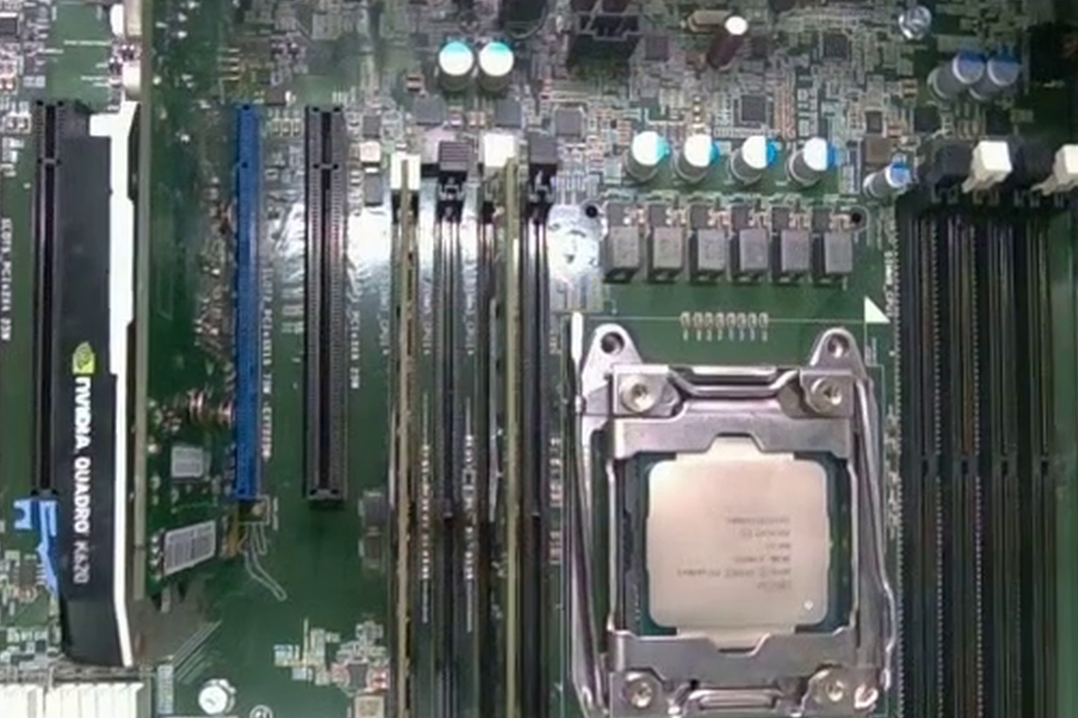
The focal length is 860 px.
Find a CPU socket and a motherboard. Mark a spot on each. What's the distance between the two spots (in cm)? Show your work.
CPU socket: at (725, 537), depth ≈ 19.8 cm
Motherboard: at (356, 359), depth ≈ 20.1 cm
Offset across the image ≈ 9.6 cm
Depth offset = 20.1 - 19.8 = 0.3 cm
Straight-line distance = sqrt(offset across the image^2 + depth offset^2) = sqrt(9.6^2 + 0.3^2) = 9.6 cm
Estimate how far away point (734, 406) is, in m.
0.20
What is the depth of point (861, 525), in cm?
20.6
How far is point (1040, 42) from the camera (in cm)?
21.4
